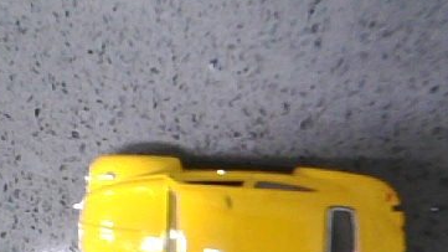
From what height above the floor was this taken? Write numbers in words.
twenty-one centimetres

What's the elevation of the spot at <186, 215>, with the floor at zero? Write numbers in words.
three centimetres

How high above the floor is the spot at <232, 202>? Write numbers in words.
four centimetres

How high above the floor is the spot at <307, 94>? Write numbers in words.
zero centimetres

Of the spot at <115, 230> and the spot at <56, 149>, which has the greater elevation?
the spot at <115, 230>

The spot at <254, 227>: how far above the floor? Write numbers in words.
four centimetres

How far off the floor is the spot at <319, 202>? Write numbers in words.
three centimetres

